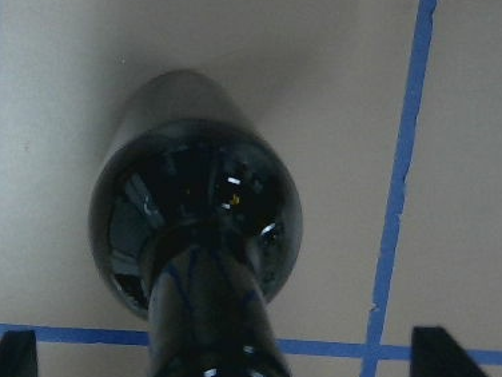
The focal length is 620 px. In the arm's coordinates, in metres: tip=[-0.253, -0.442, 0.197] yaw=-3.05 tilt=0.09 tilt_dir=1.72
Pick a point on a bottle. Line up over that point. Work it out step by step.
Bottle: at (196, 213)
Spot straight below the gripper: (191, 153)
Error right in the image ≈ -0.005 m
Error up in the image ≈ 0.026 m (measured parallel to the ground, though from here the point appears below the landing spot)
Image right, in the arm's axes = (cos(yaw), sin(yaw)) = (cos(-3.05), sin(-3.05)) = (-0.996, -0.091)
Image up, in the arm's axes = (-sin(yaw), cos(yaw)) = (0.091, -0.996)
Move = error right * image right + error up * image up = -0.005 * (-0.996, -0.091) + 0.026 * (0.091, -0.996) = (0.007, -0.025) m
Goal = tip + move = (-0.253, -0.442) + (0.007, -0.025) = (-0.246, -0.467) m
Length of the move = sqrt(0.007^2 + (-0.025)^2) = 0.026 m
Lined up before moving (within 0.02 m)? 0.026 >= 0.02, so no
